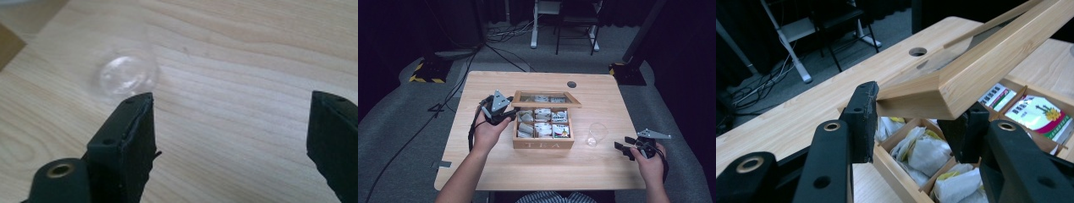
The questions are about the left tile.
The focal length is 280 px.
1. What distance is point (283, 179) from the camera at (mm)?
140 mm.
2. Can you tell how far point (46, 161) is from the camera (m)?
0.174 m.
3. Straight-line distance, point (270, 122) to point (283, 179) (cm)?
3.2 cm.
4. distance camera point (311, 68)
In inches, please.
6.6 in.
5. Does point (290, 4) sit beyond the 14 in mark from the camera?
Nope.
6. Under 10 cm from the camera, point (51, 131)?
Nope.
